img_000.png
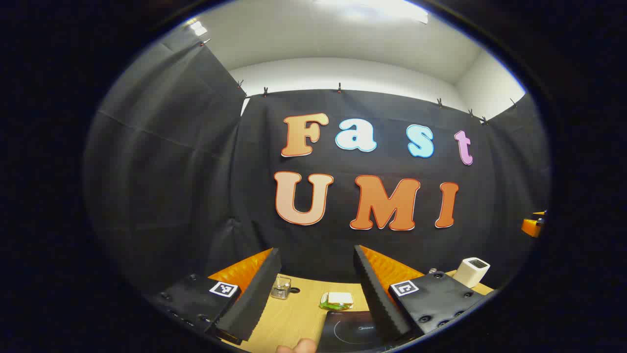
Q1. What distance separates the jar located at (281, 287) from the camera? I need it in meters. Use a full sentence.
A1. The distance between the lens and the jar located at (281, 287) is 0.485 m.

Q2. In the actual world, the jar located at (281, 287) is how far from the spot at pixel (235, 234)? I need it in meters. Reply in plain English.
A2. Straight-line distance, the jar located at (281, 287) to the spot at pixel (235, 234): 0.485 m.

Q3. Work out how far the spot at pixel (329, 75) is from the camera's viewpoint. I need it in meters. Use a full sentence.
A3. In camera coordinates, the spot at pixel (329, 75) has a depth of 1.023 m.

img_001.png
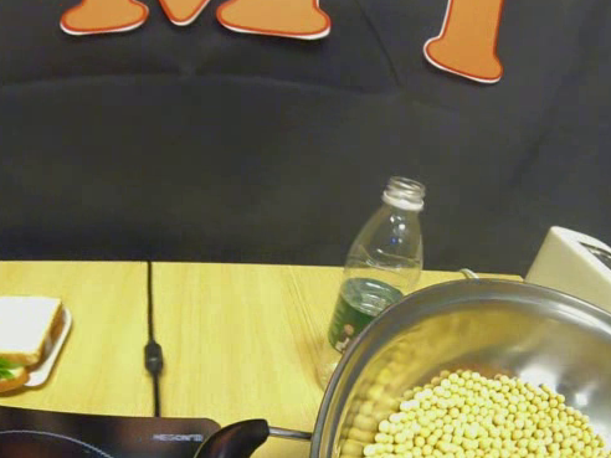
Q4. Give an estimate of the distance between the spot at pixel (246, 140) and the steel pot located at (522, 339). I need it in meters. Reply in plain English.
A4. Straight-line distance, the spot at pixel (246, 140) to the steel pot located at (522, 339): 0.429 m.

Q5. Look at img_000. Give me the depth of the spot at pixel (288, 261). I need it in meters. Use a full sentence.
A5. The spot at pixel (288, 261) is at a depth of 0.774 m.

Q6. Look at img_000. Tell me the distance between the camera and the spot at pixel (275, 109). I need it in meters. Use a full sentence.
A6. From where the picture was taken, the spot at pixel (275, 109) is about 1.003 m away.

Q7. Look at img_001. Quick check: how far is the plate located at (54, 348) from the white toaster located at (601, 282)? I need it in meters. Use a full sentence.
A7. The distance of the plate located at (54, 348) from the white toaster located at (601, 282) is about 0.578 m.

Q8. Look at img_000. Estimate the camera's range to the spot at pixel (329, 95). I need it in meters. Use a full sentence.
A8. The spot at pixel (329, 95) sits 0.940 m from the camera.

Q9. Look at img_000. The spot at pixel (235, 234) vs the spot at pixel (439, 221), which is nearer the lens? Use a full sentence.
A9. Of the spot at pixel (235, 234) and the spot at pixel (439, 221), nearest the camera position is the spot at pixel (439, 221).

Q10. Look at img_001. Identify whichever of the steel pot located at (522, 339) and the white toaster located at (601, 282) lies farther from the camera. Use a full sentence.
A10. Of the steel pot located at (522, 339) and the white toaster located at (601, 282), the camera is farther from the white toaster.

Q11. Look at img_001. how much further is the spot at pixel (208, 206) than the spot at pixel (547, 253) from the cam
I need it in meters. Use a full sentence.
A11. The offset in depth of the spot at pixel (208, 206) relative to the spot at pixel (547, 253) is 0.116 m.

